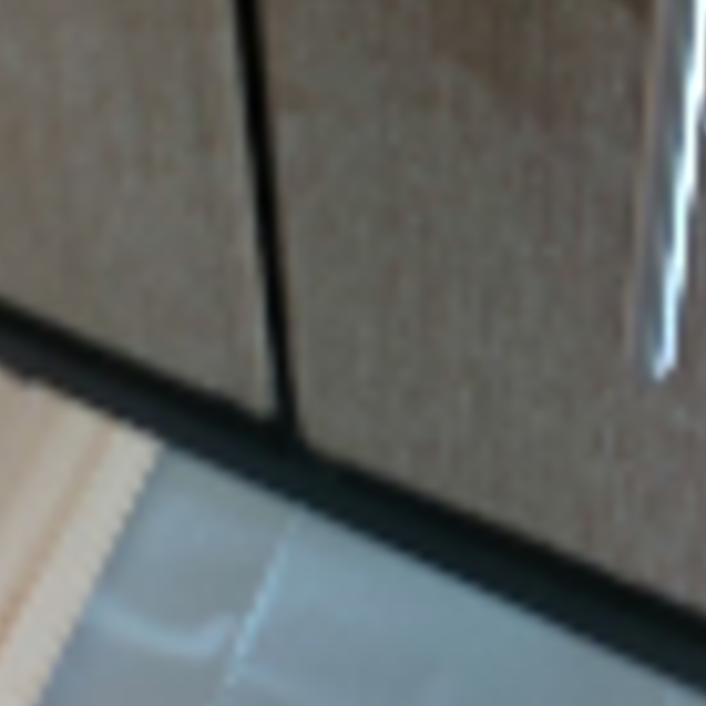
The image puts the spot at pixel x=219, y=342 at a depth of thirty-eight centimetres.
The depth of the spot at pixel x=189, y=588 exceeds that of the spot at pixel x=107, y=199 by forty-four centimetres.
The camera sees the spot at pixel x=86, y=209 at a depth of thirty-eight centimetres.
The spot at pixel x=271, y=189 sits thirty-four centimetres from the camera.
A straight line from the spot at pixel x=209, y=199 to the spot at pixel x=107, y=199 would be four centimetres long.
